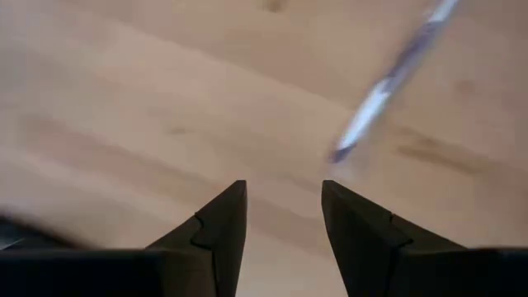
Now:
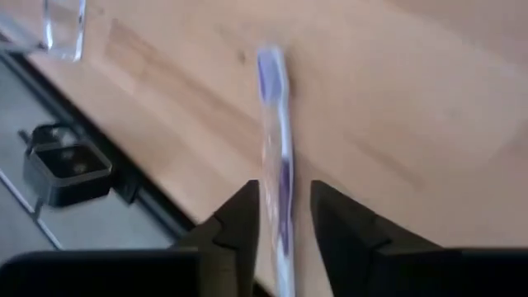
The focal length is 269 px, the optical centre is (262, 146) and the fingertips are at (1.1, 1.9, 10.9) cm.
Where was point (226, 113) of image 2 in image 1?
[174, 175]
